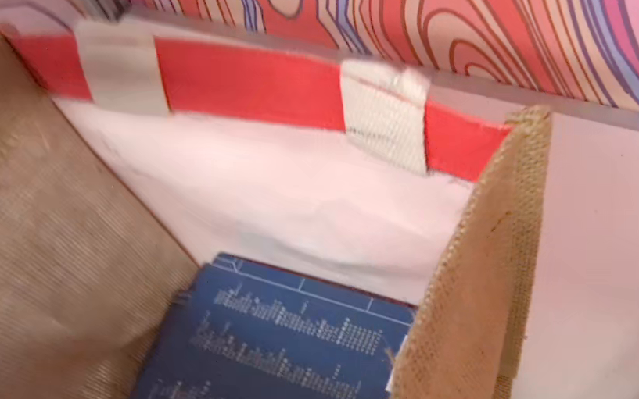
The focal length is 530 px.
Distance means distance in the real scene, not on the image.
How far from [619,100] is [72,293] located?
1.515 ft

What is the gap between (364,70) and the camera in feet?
0.657

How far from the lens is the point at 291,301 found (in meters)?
0.346

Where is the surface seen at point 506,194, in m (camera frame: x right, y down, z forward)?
(0.064, -0.002, 0.172)

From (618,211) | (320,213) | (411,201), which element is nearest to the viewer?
(411,201)

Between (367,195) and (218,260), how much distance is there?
169mm

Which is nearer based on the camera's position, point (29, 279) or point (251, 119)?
point (251, 119)

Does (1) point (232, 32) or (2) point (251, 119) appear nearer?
(2) point (251, 119)

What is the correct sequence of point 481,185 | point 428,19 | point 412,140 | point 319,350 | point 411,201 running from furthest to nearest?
point 428,19 → point 319,350 → point 411,201 → point 412,140 → point 481,185

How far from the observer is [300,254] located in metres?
0.335

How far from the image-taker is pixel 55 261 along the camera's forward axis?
30.5 centimetres

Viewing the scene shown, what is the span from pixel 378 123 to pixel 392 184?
0.033 metres

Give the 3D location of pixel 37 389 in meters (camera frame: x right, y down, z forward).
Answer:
(-0.156, 0.100, 0.313)

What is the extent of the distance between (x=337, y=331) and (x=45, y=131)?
0.616ft

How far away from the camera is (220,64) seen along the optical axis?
0.240m

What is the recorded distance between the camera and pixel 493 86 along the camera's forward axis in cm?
51.4

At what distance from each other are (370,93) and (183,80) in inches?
3.88

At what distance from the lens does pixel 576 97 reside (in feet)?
1.581

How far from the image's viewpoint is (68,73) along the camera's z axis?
0.275 m

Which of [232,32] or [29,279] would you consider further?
[232,32]

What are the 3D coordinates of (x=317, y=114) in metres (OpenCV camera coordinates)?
(0.000, -0.034, 0.231)

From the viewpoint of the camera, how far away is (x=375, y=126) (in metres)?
0.210

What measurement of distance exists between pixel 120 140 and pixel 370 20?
33.2 centimetres
